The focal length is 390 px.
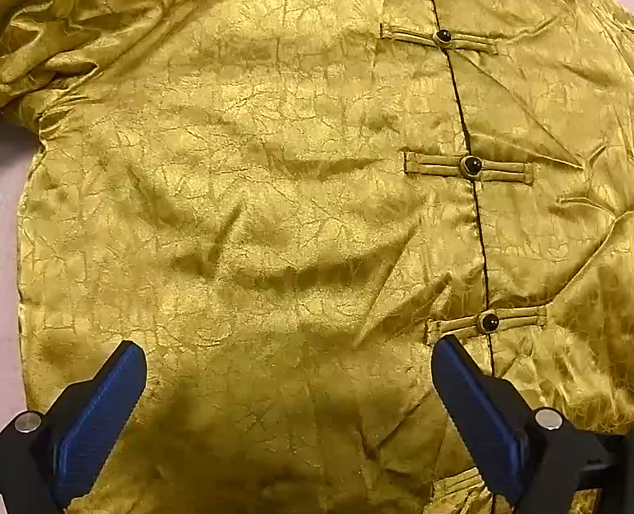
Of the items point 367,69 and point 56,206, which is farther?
point 367,69

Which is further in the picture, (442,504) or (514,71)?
(514,71)

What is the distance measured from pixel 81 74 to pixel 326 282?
0.178 metres

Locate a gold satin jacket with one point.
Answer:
(290,185)

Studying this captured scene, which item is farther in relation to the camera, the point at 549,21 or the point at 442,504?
the point at 549,21

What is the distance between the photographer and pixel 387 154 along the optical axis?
0.669 ft

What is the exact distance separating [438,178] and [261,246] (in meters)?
0.105

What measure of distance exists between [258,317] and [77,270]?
0.305 ft

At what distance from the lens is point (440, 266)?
203 mm

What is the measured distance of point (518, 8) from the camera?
0.228 metres

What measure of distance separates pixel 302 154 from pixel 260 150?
21 millimetres

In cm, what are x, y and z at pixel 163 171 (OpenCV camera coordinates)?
(-7.4, -4.1, 17.6)

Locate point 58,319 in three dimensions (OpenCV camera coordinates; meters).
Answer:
(-0.126, 0.033, 0.159)

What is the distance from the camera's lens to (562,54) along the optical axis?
0.228 m

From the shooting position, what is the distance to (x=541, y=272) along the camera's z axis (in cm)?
21.1

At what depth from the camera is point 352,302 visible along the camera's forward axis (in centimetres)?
19.0

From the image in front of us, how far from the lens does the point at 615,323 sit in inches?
8.45

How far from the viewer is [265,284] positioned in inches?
7.18
